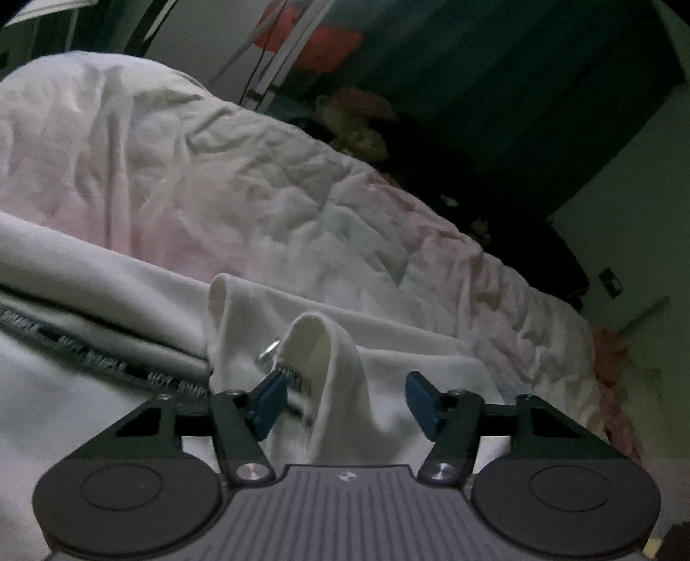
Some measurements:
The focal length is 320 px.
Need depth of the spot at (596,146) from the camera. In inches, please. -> Approx. 50.3 in.
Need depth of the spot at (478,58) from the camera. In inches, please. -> Approx. 40.5 in.
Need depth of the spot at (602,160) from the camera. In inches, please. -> Approx. 52.7 in.
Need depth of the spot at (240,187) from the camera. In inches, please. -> Approx. 11.6 in.
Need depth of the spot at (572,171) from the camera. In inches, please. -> Approx. 55.8 in.
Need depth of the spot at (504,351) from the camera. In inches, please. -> Approx. 18.7 in.
